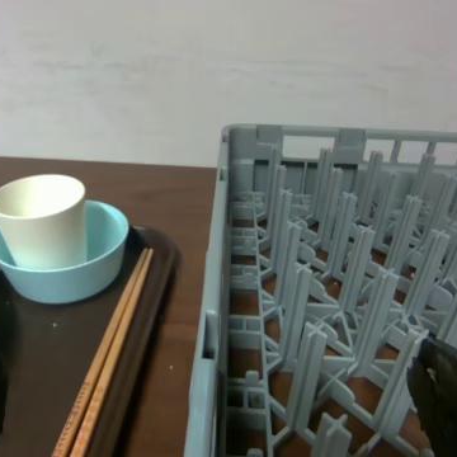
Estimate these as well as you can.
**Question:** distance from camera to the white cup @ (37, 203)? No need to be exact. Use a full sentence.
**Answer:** The depth of the white cup @ (37, 203) is 360 mm.

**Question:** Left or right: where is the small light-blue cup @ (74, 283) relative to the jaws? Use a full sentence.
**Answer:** In the photo, the small light-blue cup @ (74, 283) is found to the left of the gripper.

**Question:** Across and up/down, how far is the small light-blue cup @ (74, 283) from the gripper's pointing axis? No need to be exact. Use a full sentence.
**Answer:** To line the gripper up with the small light-blue cup @ (74, 283) in its own frame, it should move 106 mm left and 112 mm down.

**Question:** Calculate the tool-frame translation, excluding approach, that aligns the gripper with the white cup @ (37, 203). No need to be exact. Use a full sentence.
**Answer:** The sideways and vertical offset from the gripper's axis to the white cup @ (37, 203) is 146 mm left and 60 mm down.

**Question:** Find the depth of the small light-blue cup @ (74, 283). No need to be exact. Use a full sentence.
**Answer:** The distance between the lens and the small light-blue cup @ (74, 283) is 338 mm.

